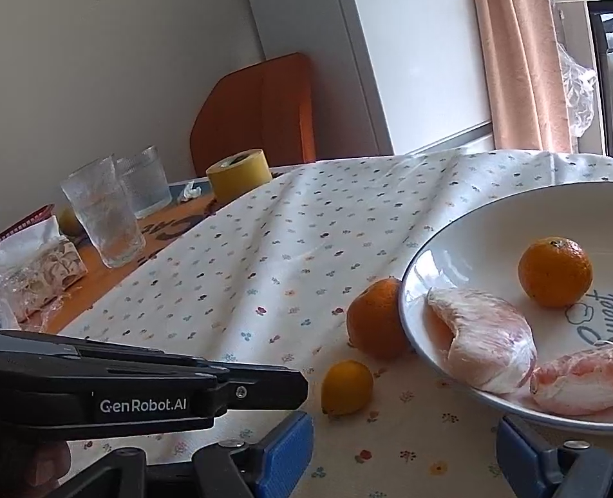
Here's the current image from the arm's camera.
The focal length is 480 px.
What's the straight distance from the spot at pixel (106, 269) over to the spot at pixel (290, 260)?
[A] 63.4 centimetres [B] 131.3 centimetres [C] 30.6 centimetres [D] 14.7 centimetres
[C] 30.6 centimetres
Is the spot at pixel (171, 288) less than 100 centimetres from the camera?
[A] Yes [B] No
[A] Yes
Depth estimate for the spot at pixel (565, 85), please.
[A] 118.0 centimetres [B] 35.1 centimetres [C] 64.4 centimetres [D] 216.2 centimetres
[A] 118.0 centimetres
Hey, which is nearer the camera, the spot at pixel (290, 260) or the spot at pixel (266, 40)?
[A] the spot at pixel (266, 40) [B] the spot at pixel (290, 260)
[B] the spot at pixel (290, 260)
